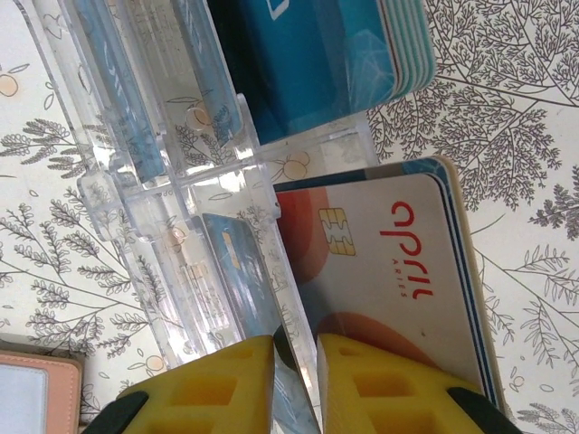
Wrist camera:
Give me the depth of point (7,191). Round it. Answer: 16 cm
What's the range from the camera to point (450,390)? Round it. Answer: 6 cm
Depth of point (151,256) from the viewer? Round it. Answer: 17 cm
